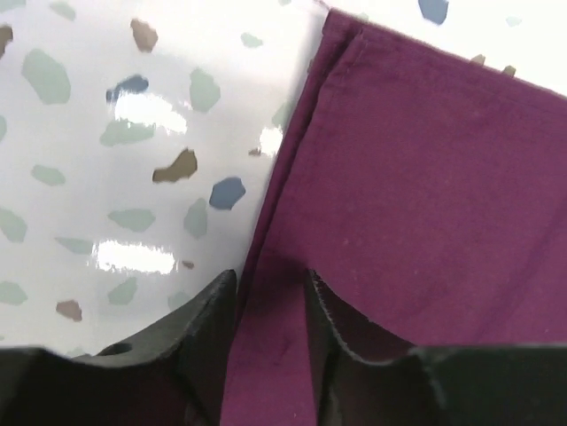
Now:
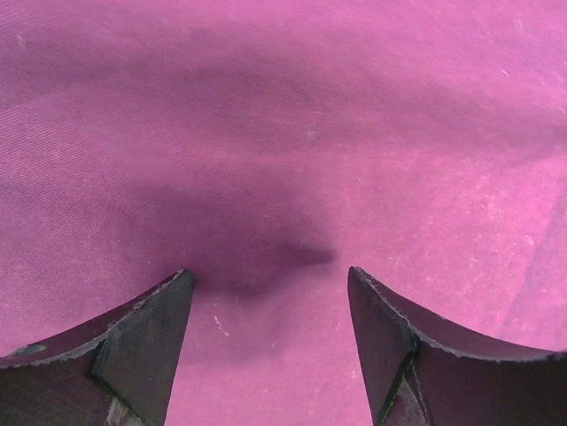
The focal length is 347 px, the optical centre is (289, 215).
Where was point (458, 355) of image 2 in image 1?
on the gripper
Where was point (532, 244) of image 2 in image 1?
out of view
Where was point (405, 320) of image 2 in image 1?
on the gripper
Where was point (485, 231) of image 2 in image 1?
out of view
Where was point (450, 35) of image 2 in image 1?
out of view
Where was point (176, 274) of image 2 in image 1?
on the gripper
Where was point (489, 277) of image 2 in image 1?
out of view
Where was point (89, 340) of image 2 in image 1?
on the gripper
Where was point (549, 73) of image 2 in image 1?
out of view
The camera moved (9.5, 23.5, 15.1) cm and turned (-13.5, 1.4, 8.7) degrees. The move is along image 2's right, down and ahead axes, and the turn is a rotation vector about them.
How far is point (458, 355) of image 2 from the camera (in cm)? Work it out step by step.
Same point in image 1: it moves with the camera, so can't triangulate
Estimated depth: about 5.9 cm
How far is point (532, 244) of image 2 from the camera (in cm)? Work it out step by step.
Same point in image 1: out of view, so can't triangulate
Estimated depth: about 19.4 cm
